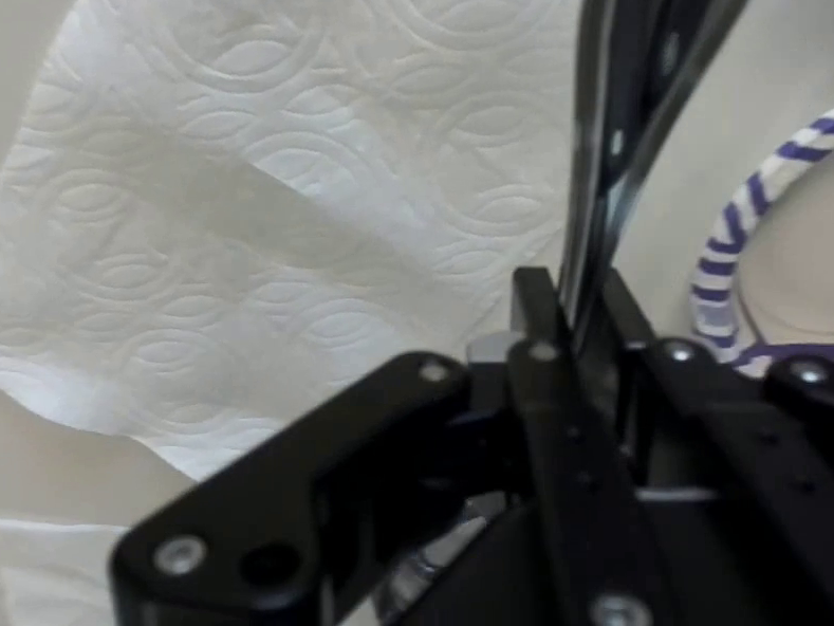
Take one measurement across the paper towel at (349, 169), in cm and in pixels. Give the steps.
Actual size ≈ 18.2 cm
Edges: (53, 47), (543, 250)
Apparent size = √((543 − 53)² + (250 − 47)²) = 530 px
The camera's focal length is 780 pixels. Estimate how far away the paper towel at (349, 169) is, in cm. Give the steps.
Depth = focal length × actual size ÷ apparent size = 780 × 18.2 ÷ 530 = 26.8 cm
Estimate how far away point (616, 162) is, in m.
0.14
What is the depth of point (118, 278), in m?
0.30
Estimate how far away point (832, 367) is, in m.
0.12
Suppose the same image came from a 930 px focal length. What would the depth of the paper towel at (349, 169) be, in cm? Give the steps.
Depth = focal length × actual size ÷ apparent size = 930 × 18.2 ÷ 530 = 31.9 cm
